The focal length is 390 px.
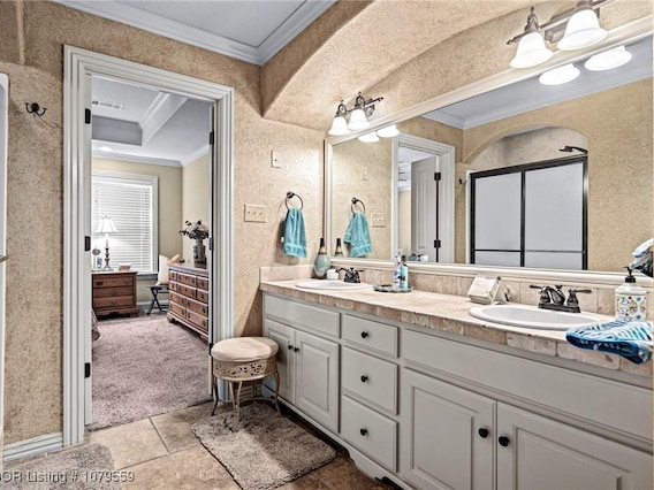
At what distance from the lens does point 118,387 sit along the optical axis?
114 inches

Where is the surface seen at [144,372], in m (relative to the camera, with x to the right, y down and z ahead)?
(-1.51, 1.05, 3.22)

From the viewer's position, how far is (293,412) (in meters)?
2.47

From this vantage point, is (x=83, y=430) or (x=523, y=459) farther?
(x=83, y=430)

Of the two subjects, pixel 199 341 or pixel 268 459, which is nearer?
pixel 268 459

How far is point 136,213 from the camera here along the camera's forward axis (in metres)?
6.19

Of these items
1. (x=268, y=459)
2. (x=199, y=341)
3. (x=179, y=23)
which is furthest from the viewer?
(x=199, y=341)

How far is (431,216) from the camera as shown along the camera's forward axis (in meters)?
2.32

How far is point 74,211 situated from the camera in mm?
2109

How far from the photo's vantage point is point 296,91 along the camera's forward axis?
102 inches

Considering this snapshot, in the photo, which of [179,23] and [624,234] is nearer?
[624,234]

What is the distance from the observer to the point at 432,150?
91.0 inches

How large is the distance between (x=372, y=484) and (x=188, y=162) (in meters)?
5.69

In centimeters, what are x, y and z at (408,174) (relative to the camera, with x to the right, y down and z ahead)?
(52, -45, 249)

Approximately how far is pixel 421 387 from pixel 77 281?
1.87 m

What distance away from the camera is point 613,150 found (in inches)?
61.1

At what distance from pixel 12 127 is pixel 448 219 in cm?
234

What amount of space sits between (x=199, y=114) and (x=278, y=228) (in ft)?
6.82

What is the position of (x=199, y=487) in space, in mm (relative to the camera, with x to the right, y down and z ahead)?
(-571, 1088, 1746)

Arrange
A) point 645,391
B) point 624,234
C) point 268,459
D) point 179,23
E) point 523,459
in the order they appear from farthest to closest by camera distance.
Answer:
point 179,23 > point 268,459 > point 624,234 > point 523,459 > point 645,391

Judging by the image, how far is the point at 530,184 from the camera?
1.82 metres

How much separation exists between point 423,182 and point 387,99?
64 centimetres

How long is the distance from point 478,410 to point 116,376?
285 centimetres
